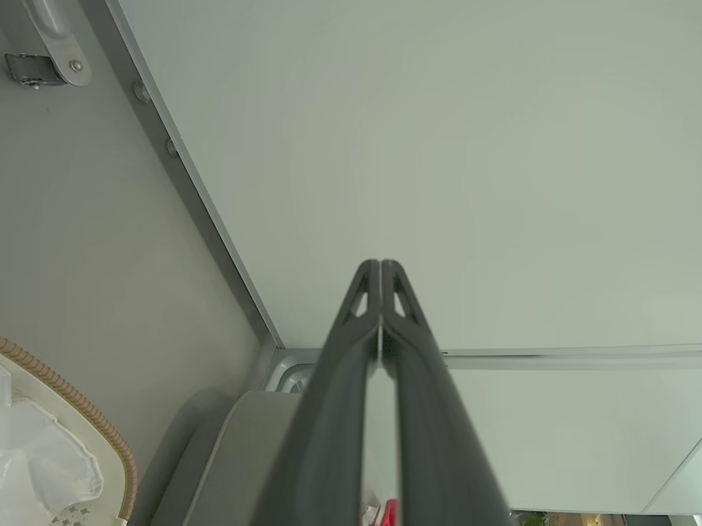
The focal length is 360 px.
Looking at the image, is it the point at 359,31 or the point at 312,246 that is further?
the point at 312,246

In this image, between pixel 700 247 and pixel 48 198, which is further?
pixel 700 247

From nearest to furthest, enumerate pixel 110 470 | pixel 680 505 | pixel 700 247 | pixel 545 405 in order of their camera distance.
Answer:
pixel 110 470, pixel 700 247, pixel 545 405, pixel 680 505

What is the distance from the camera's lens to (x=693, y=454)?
0.978 meters

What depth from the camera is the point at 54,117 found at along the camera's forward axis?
490mm

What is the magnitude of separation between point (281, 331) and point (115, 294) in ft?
1.362

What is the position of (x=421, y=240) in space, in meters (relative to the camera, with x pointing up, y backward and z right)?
(0.044, -0.669, 0.137)

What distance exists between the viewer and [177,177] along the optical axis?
0.722 metres

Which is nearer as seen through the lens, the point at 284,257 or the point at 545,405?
the point at 284,257

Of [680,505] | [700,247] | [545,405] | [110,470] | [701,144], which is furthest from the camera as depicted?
[680,505]

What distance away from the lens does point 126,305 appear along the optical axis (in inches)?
23.51

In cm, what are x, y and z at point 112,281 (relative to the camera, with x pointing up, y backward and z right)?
(-2.9, -57.6, -37.3)

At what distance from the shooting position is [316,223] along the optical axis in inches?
27.04

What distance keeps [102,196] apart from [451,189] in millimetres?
557

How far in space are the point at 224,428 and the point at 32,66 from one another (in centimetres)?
59.2

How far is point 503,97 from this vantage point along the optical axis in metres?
0.479

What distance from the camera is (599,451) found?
1.034m

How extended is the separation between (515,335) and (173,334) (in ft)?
2.361

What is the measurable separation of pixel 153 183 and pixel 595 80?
72.8cm

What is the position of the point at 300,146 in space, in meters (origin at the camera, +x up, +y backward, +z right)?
(0.195, -0.590, -0.081)

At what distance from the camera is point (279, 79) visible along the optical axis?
0.525 metres

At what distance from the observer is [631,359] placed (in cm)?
76.9

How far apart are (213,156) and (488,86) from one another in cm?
46.2
